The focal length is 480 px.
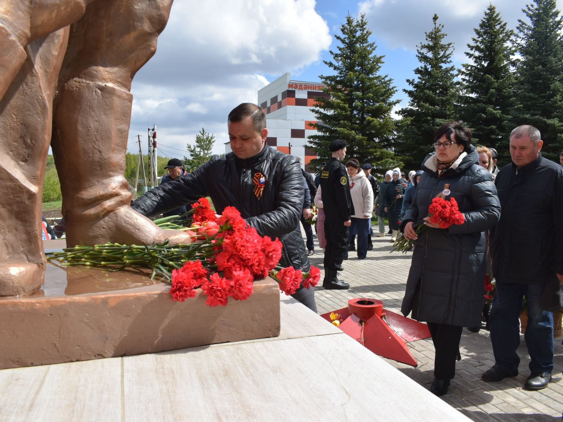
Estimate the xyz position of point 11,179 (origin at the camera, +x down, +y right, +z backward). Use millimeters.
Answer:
(-135, -1167, -2082)

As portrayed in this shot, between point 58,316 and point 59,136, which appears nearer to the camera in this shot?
point 58,316

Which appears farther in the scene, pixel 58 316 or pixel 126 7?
pixel 126 7

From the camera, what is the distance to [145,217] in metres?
2.54

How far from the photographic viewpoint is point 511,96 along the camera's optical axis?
27138mm

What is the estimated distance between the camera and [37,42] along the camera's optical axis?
2.12 metres

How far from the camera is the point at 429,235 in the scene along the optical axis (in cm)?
354

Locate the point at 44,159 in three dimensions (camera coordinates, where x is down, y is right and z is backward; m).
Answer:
(-0.24, -1.08, -2.21)

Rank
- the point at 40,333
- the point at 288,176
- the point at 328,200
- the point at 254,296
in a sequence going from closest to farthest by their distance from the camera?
the point at 40,333
the point at 254,296
the point at 288,176
the point at 328,200

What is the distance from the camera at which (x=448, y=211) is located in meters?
3.20

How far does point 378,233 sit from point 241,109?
39.3 ft

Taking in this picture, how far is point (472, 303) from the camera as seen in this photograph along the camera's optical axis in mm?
3361

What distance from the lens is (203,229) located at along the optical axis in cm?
256

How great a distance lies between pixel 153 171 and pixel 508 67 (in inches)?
850

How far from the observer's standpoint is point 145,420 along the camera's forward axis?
1.47 m

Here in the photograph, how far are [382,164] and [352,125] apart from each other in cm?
347

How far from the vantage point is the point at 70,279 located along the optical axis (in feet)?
6.96

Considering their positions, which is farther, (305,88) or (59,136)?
(305,88)

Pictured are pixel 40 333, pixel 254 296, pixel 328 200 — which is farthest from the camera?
pixel 328 200

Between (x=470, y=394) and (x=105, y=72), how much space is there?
3283 mm

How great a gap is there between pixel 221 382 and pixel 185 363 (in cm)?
21

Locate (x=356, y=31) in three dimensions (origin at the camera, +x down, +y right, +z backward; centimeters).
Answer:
(-1199, 500, -3180)

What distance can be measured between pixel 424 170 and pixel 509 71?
28.6 metres
